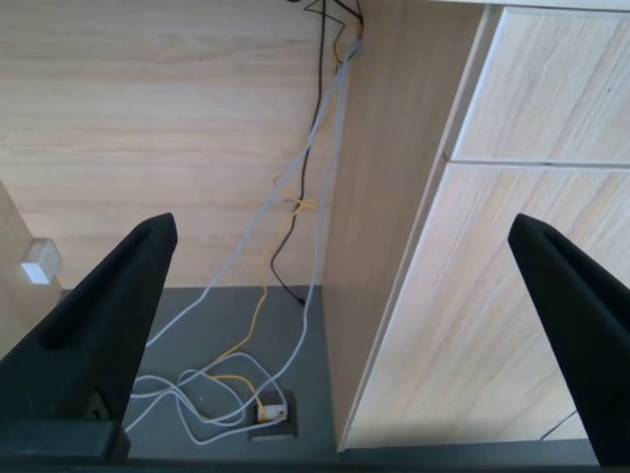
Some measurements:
<question>What is the distance between the camera and the spot at column 61, row 30? Answer in a sentence.</question>
<answer>The camera is 74.0 cm from the spot at column 61, row 30.</answer>
<question>Taking 200 cm as the threshold, is the spot at column 110, row 220 beyond it from the camera? Yes or no?</question>
<answer>no</answer>
<question>Estimate the true distance between the spot at column 251, row 440 and the spot at column 286, row 415. Answer in a sentence.</question>
<answer>The distance is about 9.3 cm.</answer>
<question>What's the distance from my viewpoint to the spot at column 599, row 402? Answer in a sentence.</question>
<answer>Its depth is about 9.1 cm.</answer>
<question>Give the 3D distance separating the spot at column 110, row 220 and the spot at column 82, row 141. Tell me briefly.</question>
<answer>Estimated: 21.1 cm.</answer>
<question>What's the camera's distance to the spot at column 82, row 141? Tell me briefly.</question>
<answer>88.2 cm or so.</answer>
<question>What is the distance between the camera and the spot at column 251, row 440? Tell me briefly.</question>
<answer>Roughly 97.1 cm from the viewpoint.</answer>
<question>Say the depth of the spot at column 250, row 333. Tell me briefly.</question>
<answer>112.1 cm.</answer>
